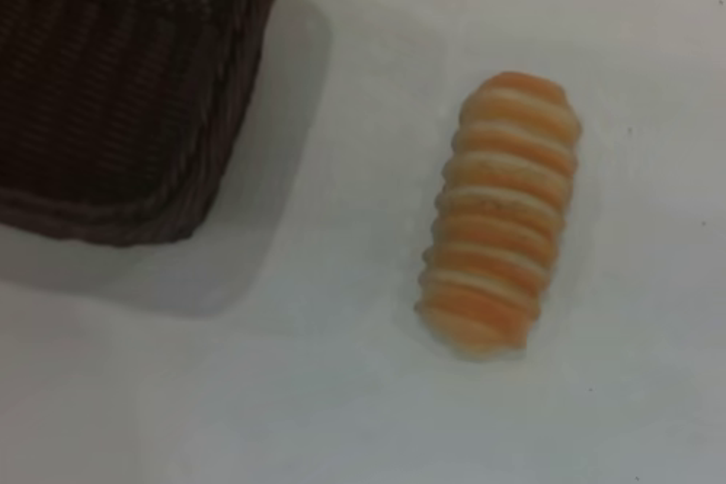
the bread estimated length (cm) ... 14.7
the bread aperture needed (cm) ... 6.2
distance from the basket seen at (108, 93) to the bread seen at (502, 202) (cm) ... 22.6
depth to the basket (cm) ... 48.1
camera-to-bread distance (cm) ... 42.0
